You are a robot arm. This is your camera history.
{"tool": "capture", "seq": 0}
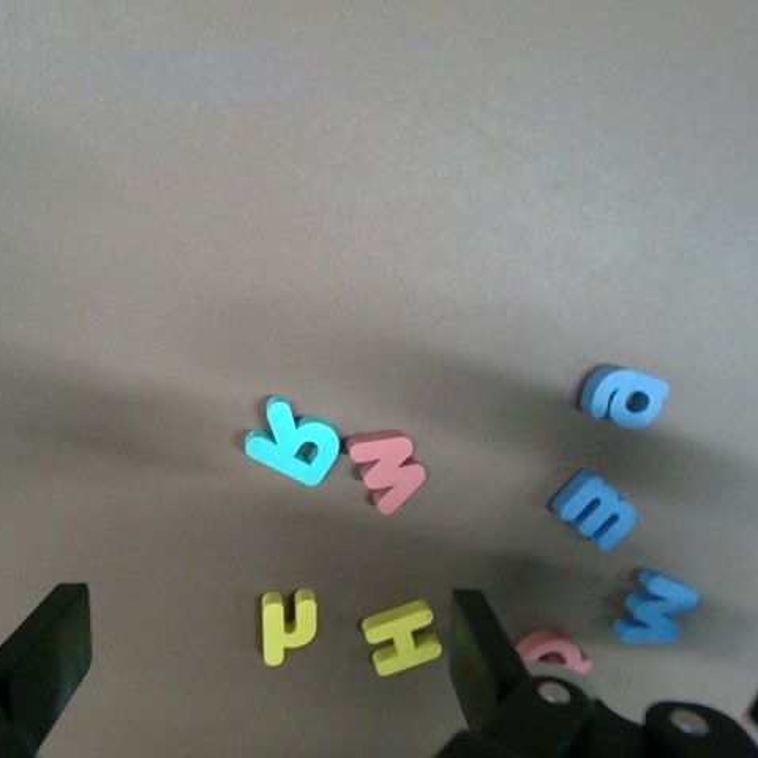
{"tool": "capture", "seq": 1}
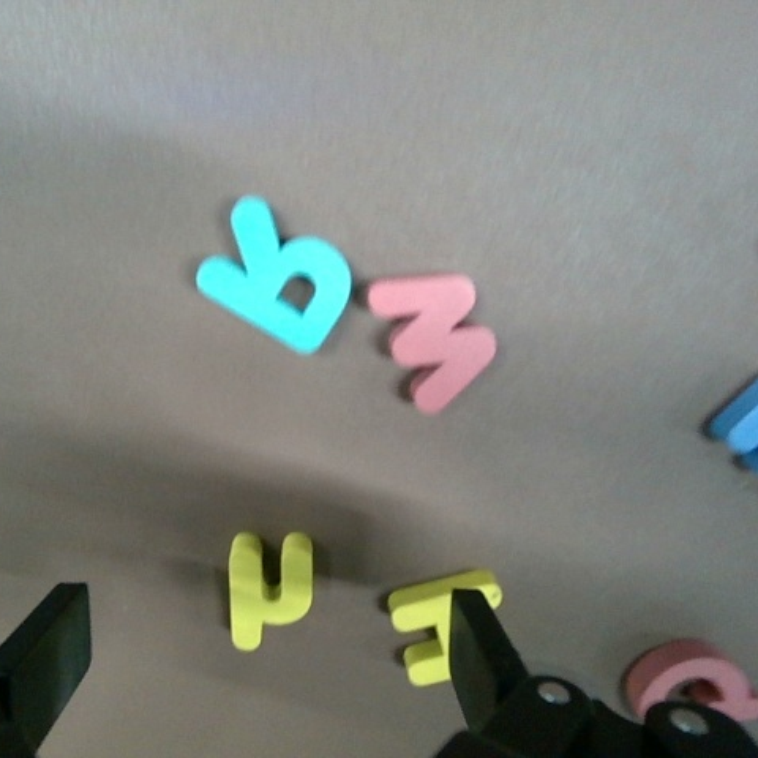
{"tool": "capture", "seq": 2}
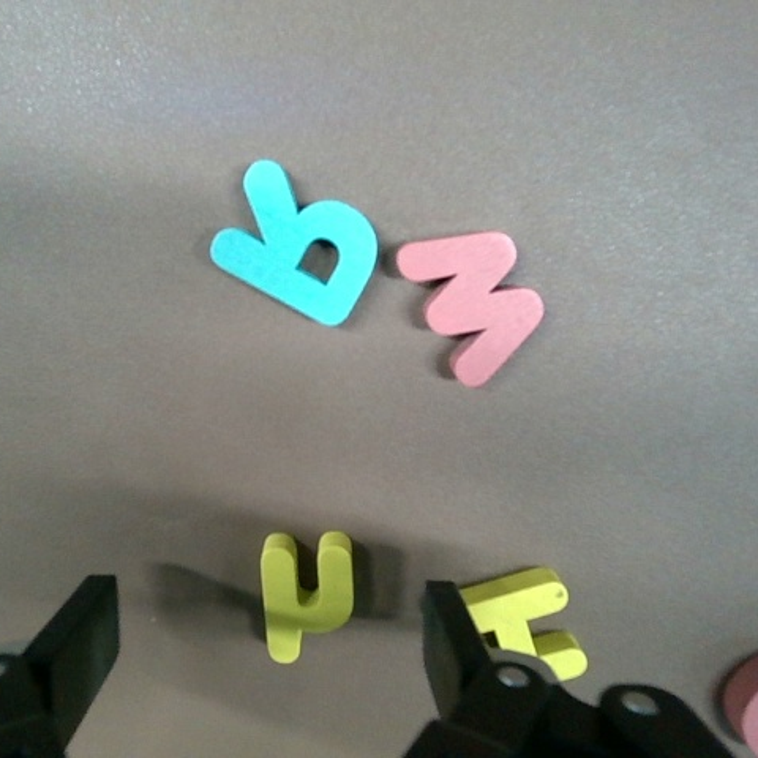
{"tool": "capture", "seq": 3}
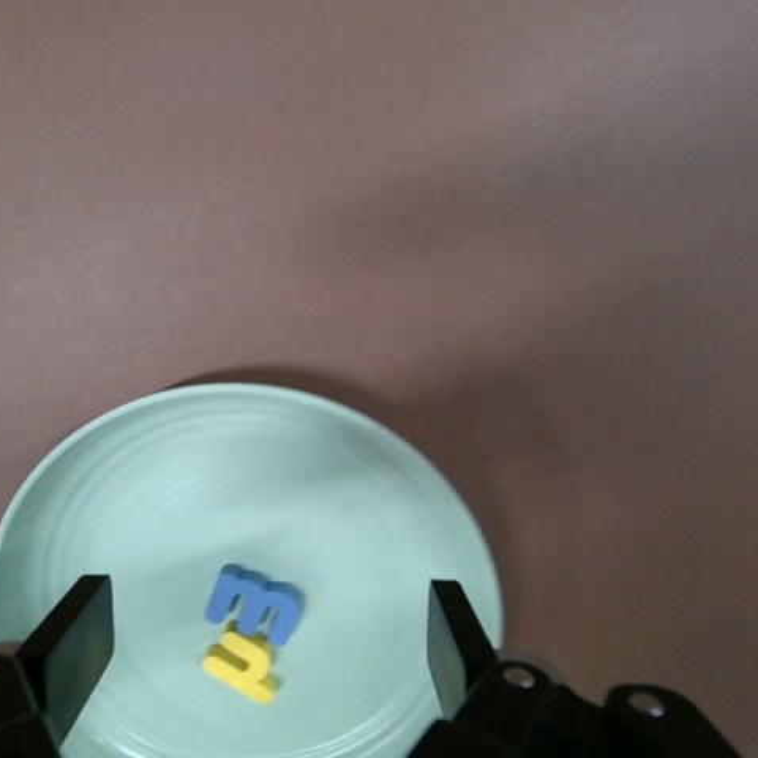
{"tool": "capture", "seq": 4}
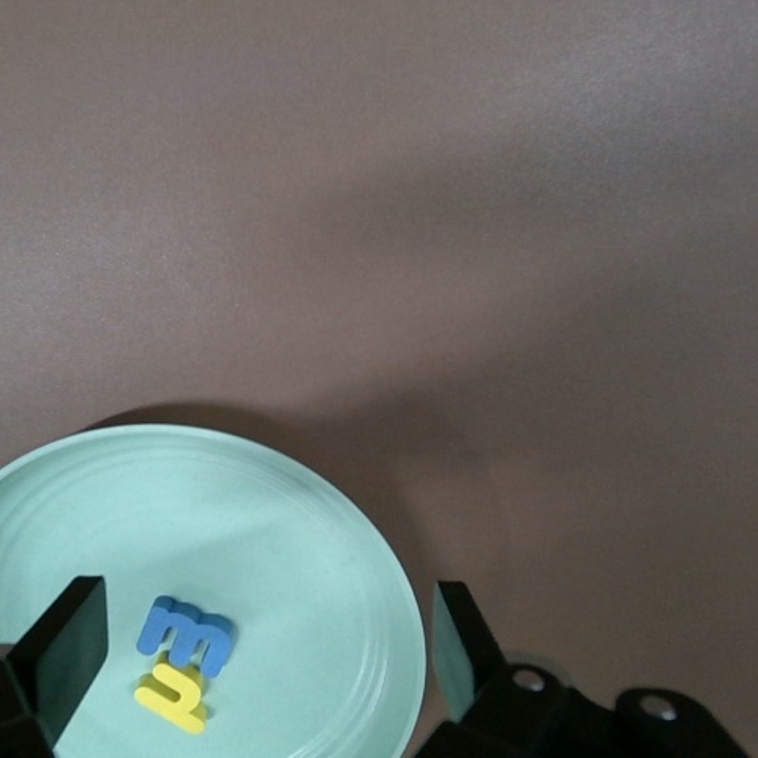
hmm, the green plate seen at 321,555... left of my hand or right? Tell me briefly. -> I'd say right.
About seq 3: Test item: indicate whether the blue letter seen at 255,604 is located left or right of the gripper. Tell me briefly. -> Looks like left.
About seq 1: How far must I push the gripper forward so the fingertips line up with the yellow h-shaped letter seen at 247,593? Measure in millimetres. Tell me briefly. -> Looks like 7 millimeters.
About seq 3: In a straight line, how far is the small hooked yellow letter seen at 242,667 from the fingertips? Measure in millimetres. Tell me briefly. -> Roughly 108 millimeters.
